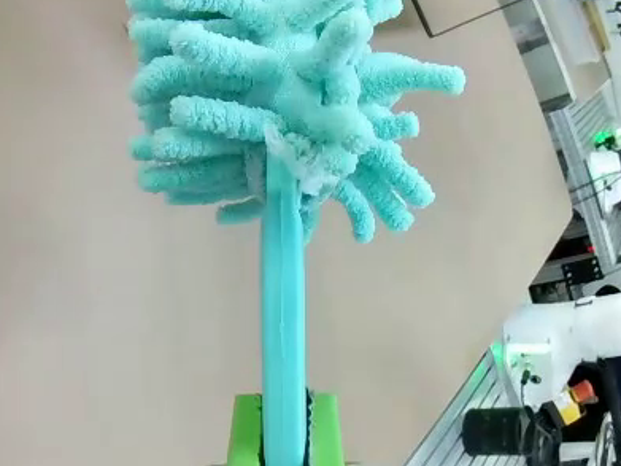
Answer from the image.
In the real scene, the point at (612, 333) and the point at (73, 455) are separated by thirty-six inches, point to point.
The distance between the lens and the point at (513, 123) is thirty-six inches.
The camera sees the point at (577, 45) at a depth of seventy-eight inches.
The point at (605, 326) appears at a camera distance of thirty-six inches.
